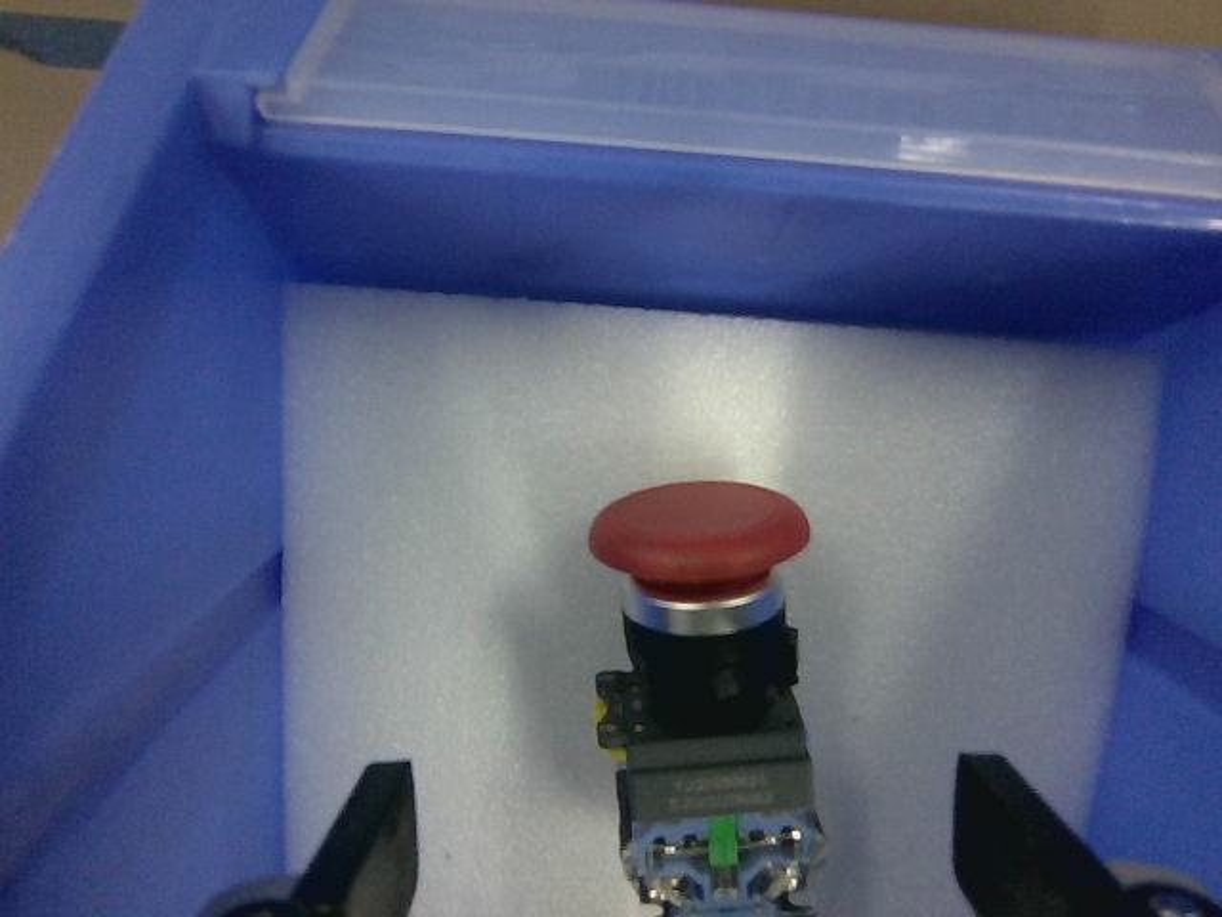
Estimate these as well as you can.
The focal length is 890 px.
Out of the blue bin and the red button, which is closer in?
blue bin
